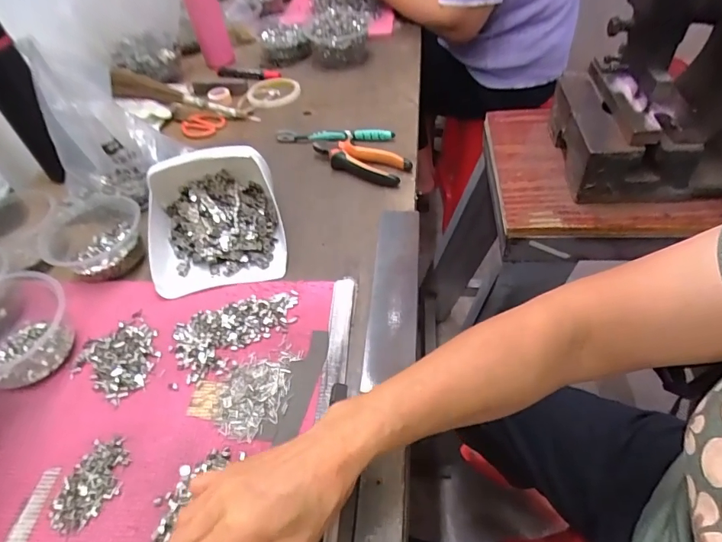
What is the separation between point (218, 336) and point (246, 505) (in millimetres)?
208

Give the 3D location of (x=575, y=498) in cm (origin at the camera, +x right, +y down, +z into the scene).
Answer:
(23.4, 24.8, 48.7)

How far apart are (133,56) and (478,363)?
0.836 m

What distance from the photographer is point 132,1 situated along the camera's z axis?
0.770m

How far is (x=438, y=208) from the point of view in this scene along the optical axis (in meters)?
1.670

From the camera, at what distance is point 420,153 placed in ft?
4.526

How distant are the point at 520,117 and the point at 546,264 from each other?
28.9 centimetres

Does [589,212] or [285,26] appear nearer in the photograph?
[589,212]

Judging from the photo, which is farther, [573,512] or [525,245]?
[525,245]

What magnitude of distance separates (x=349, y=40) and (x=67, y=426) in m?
0.783

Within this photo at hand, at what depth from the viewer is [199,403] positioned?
15.99 inches

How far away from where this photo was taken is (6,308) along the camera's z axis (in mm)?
477

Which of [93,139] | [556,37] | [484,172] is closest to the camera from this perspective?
[93,139]

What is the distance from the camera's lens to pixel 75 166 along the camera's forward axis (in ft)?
1.969

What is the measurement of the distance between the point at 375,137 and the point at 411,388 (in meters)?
0.465

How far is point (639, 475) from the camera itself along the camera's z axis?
47.6 cm

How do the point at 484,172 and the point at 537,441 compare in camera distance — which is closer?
the point at 537,441

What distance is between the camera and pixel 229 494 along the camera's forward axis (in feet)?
0.900

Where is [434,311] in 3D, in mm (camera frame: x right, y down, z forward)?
(197, 109, 1195)

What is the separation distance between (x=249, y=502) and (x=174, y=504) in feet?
0.380

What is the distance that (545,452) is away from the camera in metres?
0.531

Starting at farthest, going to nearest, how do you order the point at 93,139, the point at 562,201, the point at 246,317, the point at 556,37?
the point at 556,37 → the point at 562,201 → the point at 93,139 → the point at 246,317

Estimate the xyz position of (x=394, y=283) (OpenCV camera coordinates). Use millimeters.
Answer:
(37, 14, 484)
